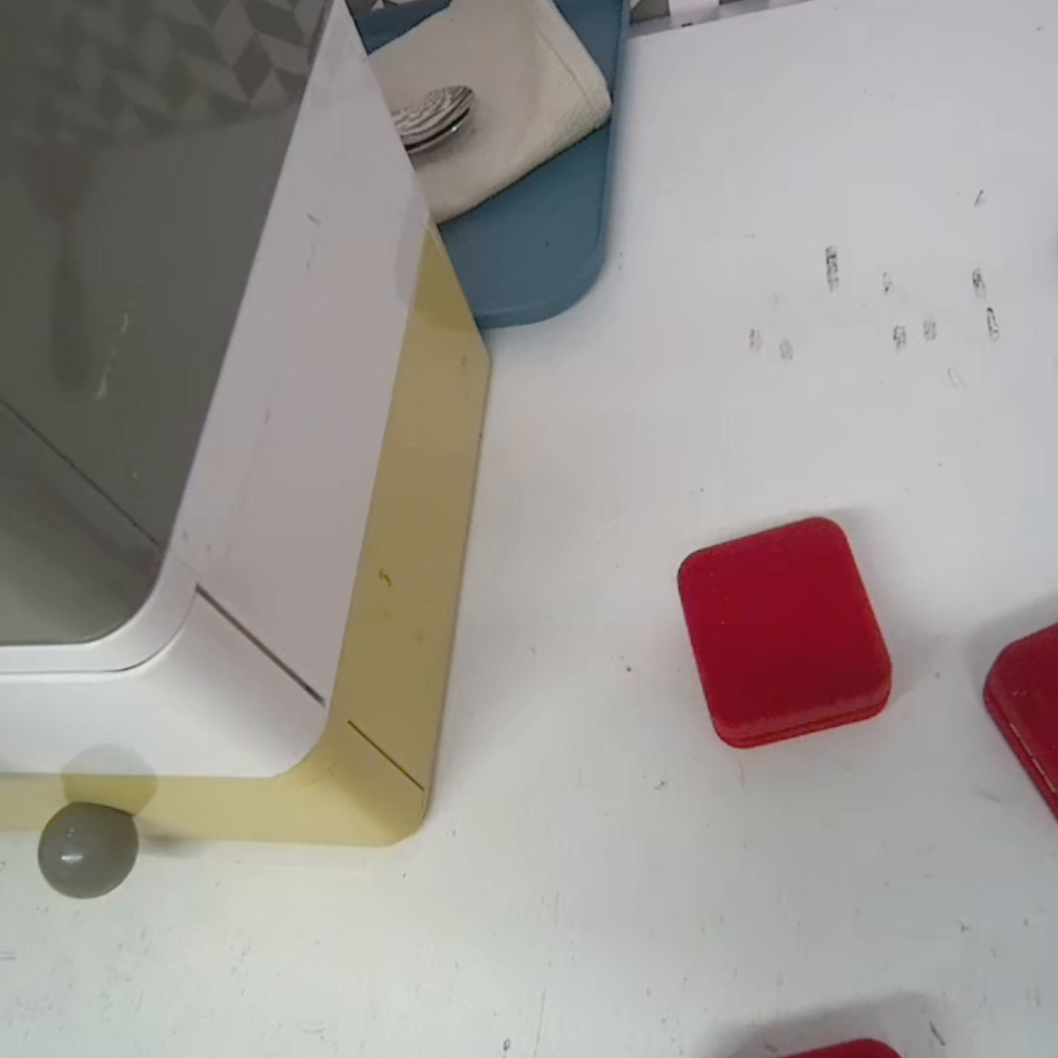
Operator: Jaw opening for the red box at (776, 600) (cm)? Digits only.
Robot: 5
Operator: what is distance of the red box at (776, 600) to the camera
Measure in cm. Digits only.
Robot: 28
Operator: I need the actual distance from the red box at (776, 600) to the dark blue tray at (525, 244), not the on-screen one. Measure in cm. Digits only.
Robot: 20
